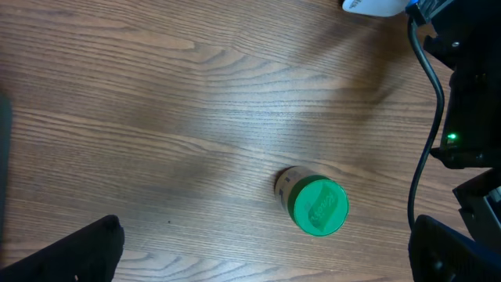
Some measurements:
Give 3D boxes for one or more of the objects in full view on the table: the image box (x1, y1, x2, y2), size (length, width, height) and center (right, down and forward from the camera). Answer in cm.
1. green-lidded jar: [275, 167, 349, 237], [6.9, 6.1, 8.8], [6.9, 6.8, 31.9] cm

